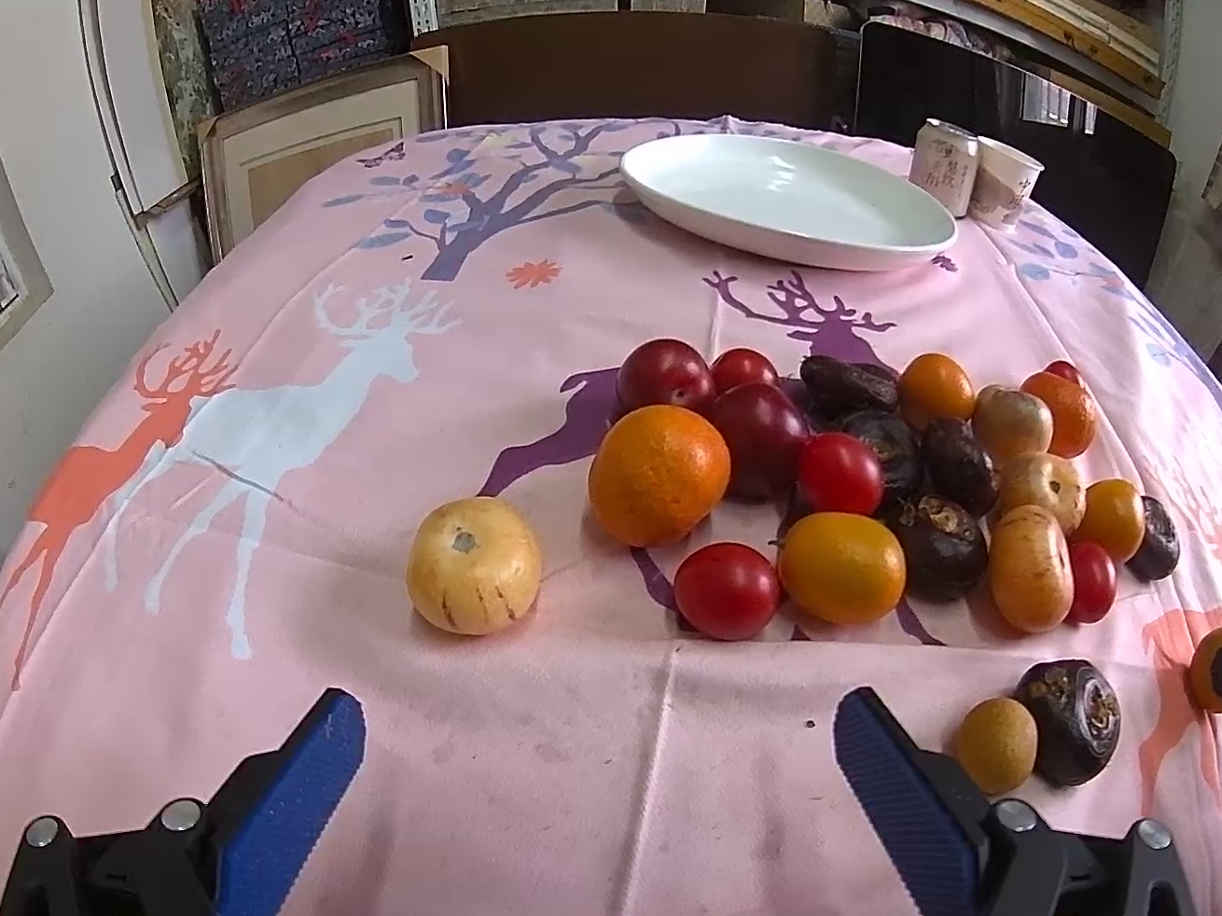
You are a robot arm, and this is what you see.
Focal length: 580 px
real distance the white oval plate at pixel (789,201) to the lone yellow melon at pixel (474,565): 400 mm.
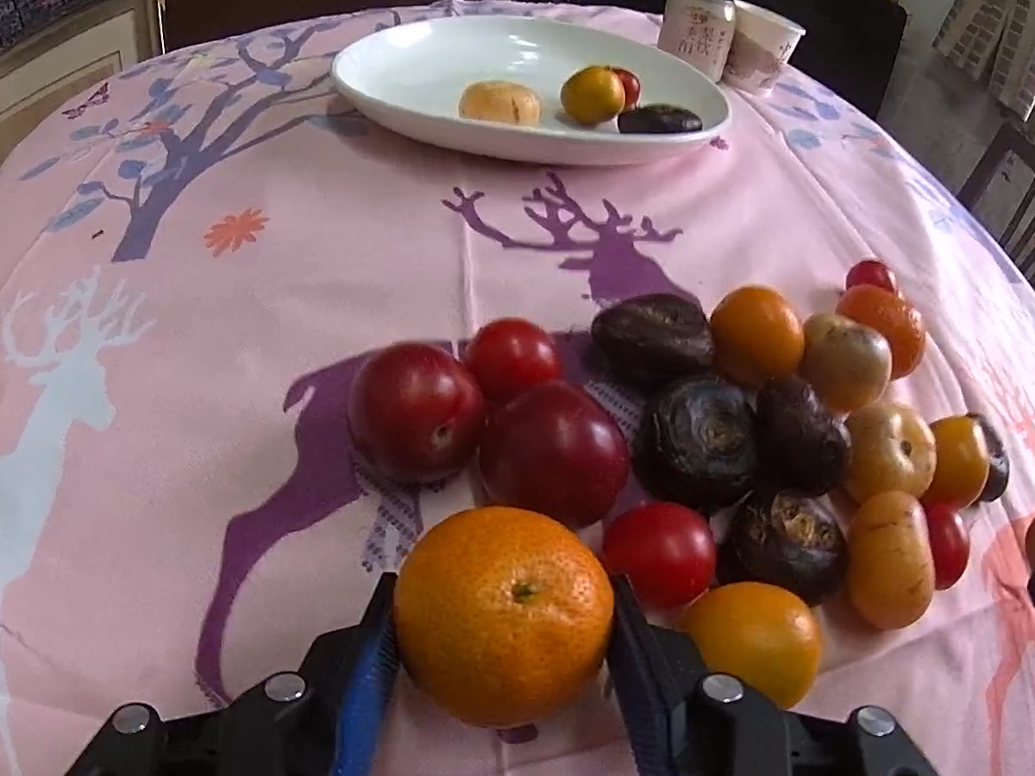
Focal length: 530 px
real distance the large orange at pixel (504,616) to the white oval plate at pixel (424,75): 365 mm.
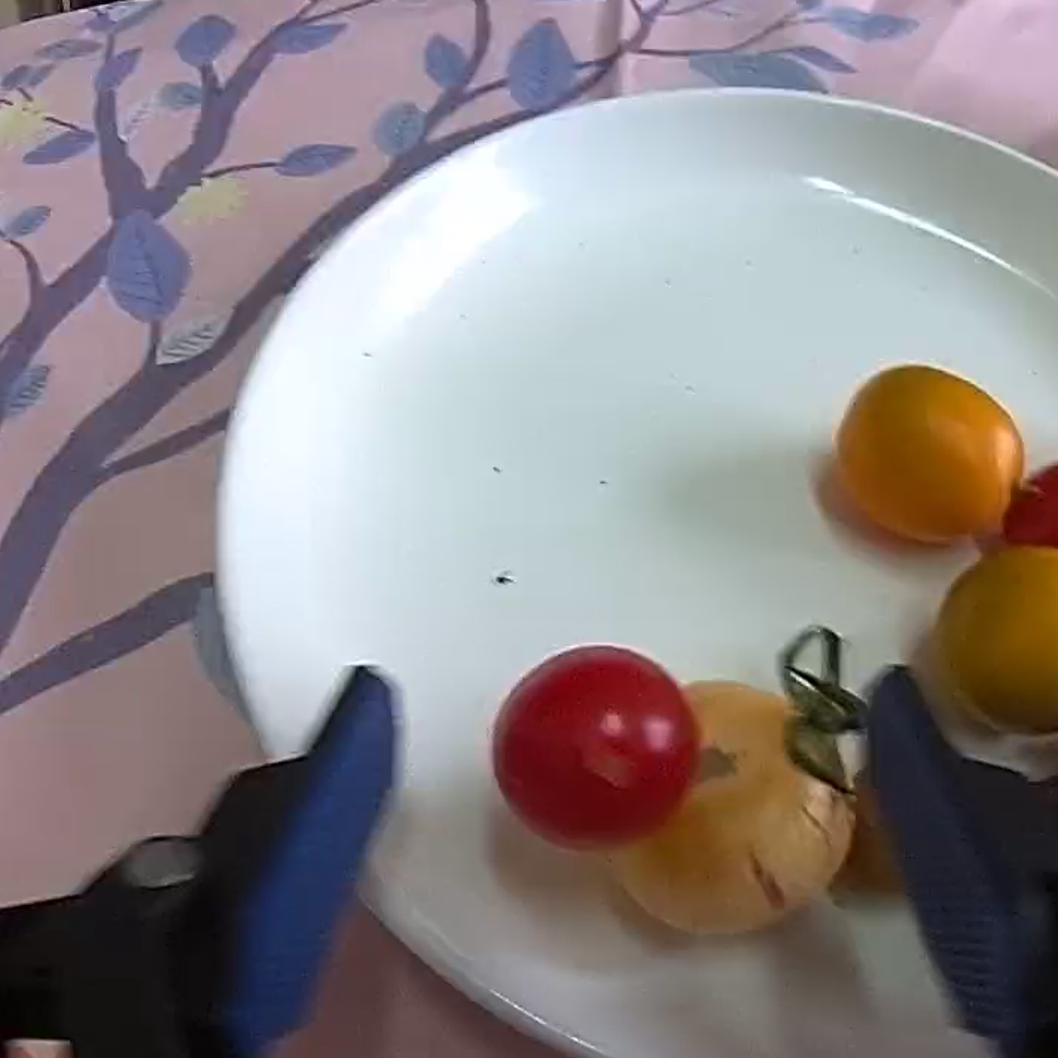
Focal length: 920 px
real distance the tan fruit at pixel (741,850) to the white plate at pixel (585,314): 145 mm.
